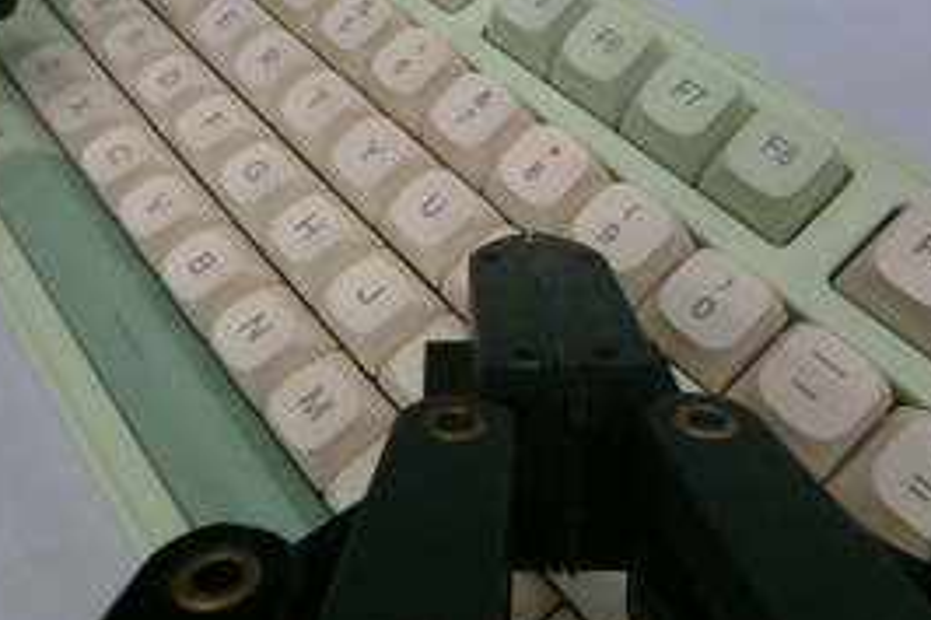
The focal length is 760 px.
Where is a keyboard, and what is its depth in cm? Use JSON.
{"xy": [309, 82], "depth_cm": 16.0}
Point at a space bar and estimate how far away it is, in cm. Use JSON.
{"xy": [232, 474], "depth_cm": 12.2}
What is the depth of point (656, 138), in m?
0.136
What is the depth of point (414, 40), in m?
0.156
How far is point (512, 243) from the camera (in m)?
0.105
